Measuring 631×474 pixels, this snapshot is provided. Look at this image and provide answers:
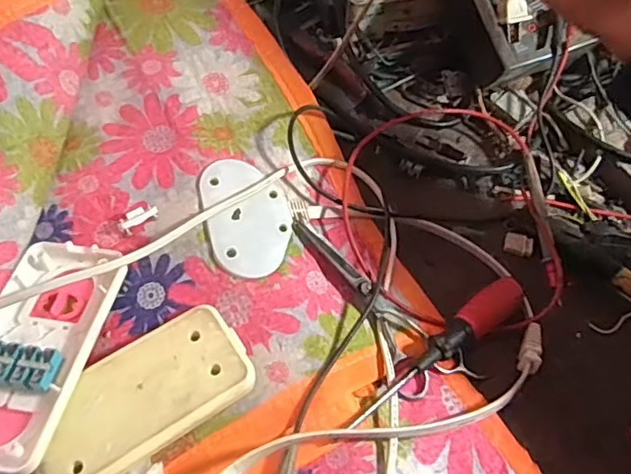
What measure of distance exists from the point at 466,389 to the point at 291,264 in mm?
135

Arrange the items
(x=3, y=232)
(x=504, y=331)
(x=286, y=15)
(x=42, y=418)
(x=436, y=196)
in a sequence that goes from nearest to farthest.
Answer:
(x=42, y=418) < (x=3, y=232) < (x=504, y=331) < (x=436, y=196) < (x=286, y=15)

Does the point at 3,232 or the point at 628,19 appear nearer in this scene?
the point at 628,19

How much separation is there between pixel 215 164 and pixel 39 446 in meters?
0.189

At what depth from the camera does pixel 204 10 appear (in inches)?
16.85

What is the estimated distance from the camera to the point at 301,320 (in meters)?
0.330

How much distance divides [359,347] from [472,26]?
0.283m

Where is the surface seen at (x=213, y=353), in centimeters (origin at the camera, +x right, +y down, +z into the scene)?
(-5.6, 6.3, 30.2)

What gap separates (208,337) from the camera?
307mm

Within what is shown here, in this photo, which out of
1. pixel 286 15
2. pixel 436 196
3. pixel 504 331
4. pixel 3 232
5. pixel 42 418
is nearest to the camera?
pixel 42 418

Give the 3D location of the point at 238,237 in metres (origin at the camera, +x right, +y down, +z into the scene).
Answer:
(-0.047, 0.001, 0.341)

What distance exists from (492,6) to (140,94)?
28.0cm

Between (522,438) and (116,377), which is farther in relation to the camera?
(522,438)

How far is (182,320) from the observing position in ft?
1.019

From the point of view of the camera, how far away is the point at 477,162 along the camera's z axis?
45.7 centimetres

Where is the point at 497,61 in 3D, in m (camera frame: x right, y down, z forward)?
(0.143, -0.138, 0.439)

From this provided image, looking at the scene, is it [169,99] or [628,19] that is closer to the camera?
[628,19]

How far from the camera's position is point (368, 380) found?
32.9 cm

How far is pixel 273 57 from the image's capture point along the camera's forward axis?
0.419 m

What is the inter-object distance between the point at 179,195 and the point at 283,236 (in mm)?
71

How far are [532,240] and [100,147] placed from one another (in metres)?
0.309

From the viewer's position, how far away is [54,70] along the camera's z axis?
35.4 cm

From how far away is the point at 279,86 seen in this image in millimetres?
408
